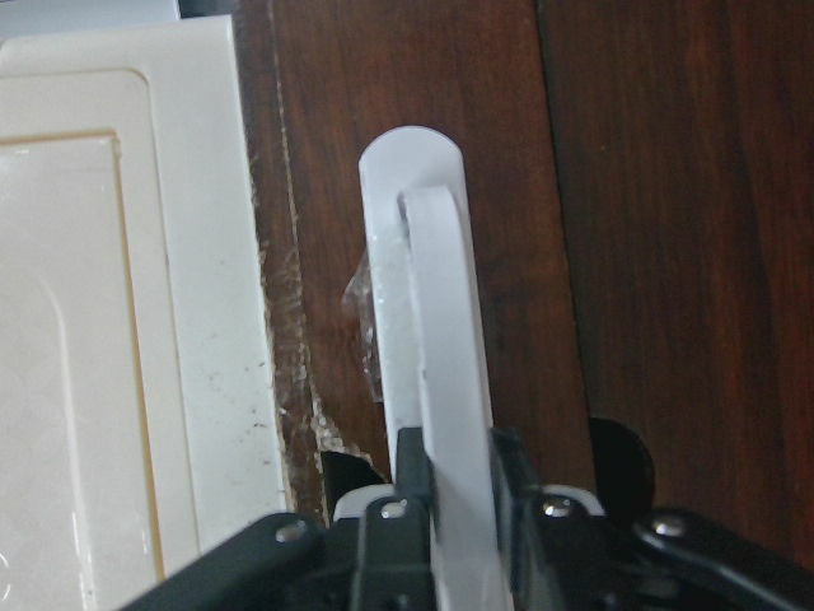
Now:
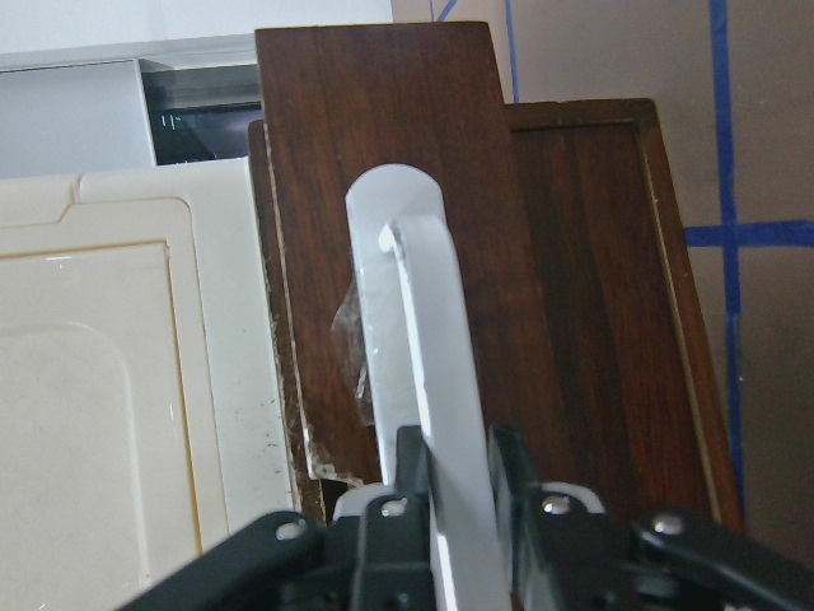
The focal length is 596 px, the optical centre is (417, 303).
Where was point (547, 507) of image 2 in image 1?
on the gripper
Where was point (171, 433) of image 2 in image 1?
[121, 402]
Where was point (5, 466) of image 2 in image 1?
out of view
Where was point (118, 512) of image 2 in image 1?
[52, 505]
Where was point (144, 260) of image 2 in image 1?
[85, 159]
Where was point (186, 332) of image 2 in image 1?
[142, 263]
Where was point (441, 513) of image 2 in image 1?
moved
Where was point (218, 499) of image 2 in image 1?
[184, 495]
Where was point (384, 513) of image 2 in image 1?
on the gripper
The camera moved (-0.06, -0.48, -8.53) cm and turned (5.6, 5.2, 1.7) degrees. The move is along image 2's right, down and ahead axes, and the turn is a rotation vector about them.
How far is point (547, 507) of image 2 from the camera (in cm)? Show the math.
Match in image 1: it moves with the camera, so can't triangulate
Depth ≈ 10.9 cm
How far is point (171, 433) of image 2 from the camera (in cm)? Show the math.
Match in image 1: (121, 402)
Lens distortion: small
Without the rotation = (121, 402) rotated by (-5.6, -5.2, -1.7) degrees = (47, 480)
Disparity in x = 47 − 171 = -124 px
Pixels from centre = 47 − 417 = -370 px
Depth = (focal length × move right − pixels from centre × move ahead) / disparity = (596 × (-0.06) − (-370) × (-8.53)) / (-124) = (-35.76 − 3156.1) / (-124) = -3191.86 / (-124) = 25.7 cm
